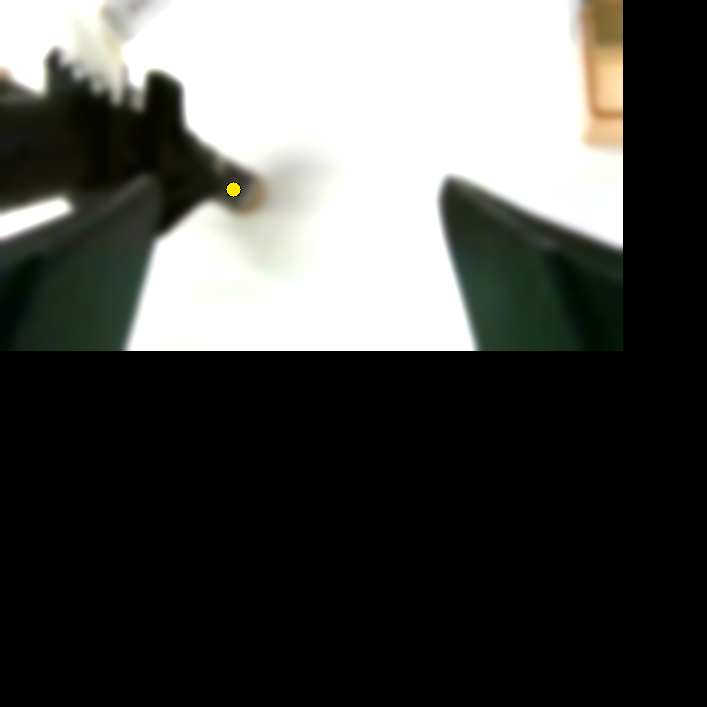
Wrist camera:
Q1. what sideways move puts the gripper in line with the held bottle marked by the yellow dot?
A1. 51 millimeters to the left

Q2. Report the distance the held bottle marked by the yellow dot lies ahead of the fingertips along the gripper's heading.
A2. around 117 millimeters

